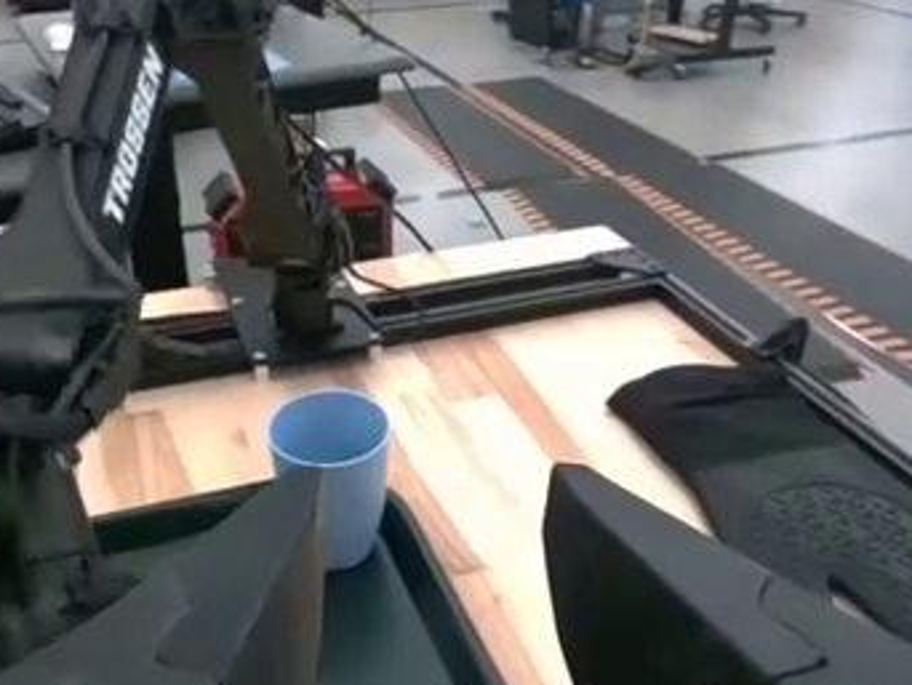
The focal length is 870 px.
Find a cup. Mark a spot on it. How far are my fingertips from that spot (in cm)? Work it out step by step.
Where the fingertips would meet: pixel (440, 508), depth ≈ 10.9 cm
Cup: pixel (329, 433), depth ≈ 59.1 cm
Forward = object depth - fingertip depth = 59.1 - 10.9 = 48.2 cm
Right of the fingertips ≈ -2.9 cm
Down from the fingertips ≈ 3.1 cm
Total distance = √(forward² + right² + down²) = √(48.2² + (-2.9)² + 3.1²) = 48.4 cm
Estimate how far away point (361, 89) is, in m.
1.09
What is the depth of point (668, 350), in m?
0.83
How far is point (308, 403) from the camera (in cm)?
58.8
